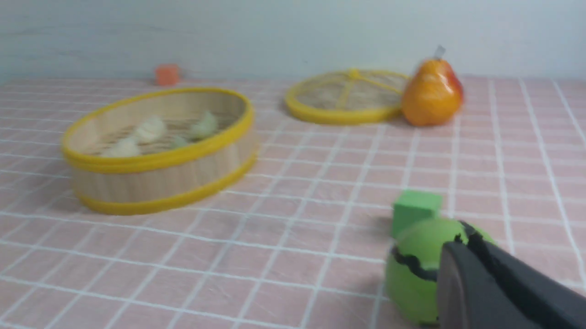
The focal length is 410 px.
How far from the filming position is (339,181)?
467 mm

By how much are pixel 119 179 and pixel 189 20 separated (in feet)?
1.59

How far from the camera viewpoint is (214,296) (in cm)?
33.4

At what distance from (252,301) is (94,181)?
9.10 inches

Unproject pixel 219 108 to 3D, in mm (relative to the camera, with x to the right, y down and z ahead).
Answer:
(-119, -93, 597)

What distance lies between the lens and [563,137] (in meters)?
0.50

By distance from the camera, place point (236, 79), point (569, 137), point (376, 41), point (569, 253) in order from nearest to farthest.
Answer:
1. point (569, 253)
2. point (569, 137)
3. point (376, 41)
4. point (236, 79)

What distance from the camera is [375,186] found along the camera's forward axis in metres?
0.45

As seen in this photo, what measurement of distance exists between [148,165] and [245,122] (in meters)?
0.12

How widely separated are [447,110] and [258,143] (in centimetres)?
25.4

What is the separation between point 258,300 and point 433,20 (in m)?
0.57

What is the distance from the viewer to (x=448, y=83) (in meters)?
0.54

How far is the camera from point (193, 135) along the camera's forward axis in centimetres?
51.5

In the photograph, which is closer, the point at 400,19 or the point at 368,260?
the point at 368,260

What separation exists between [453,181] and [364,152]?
11.8 cm

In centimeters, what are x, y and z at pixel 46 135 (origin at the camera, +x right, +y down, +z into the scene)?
(-40.8, -5.8, 66.8)

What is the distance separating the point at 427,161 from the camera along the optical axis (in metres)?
0.49

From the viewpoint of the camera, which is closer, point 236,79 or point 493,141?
point 493,141

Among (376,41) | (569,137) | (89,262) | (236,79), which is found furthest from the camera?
(236,79)

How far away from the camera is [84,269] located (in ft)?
1.24

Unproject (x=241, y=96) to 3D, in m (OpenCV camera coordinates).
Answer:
(-0.081, -0.101, 0.555)

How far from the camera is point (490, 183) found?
0.43 meters

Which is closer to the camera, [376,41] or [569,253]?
[569,253]
